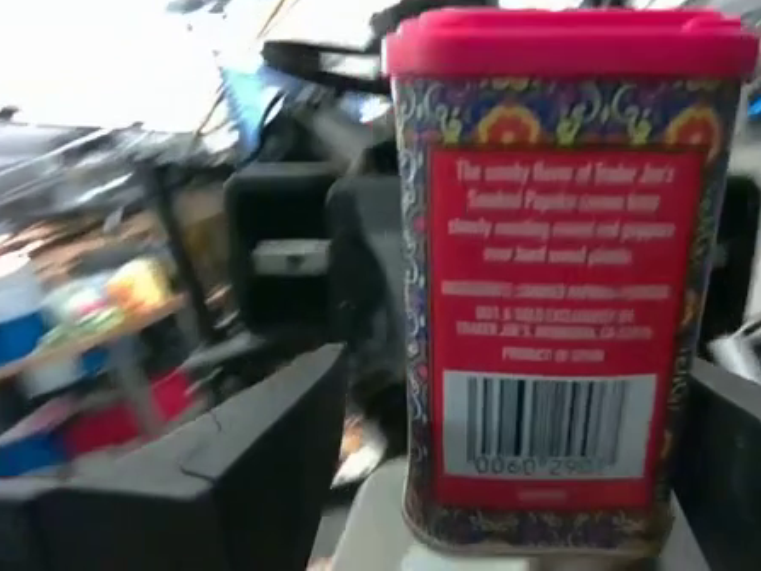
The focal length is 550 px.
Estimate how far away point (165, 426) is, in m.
2.968
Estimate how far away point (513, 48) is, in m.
0.068
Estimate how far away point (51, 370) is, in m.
3.491
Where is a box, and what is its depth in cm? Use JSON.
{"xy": [552, 265], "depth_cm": 7.6}
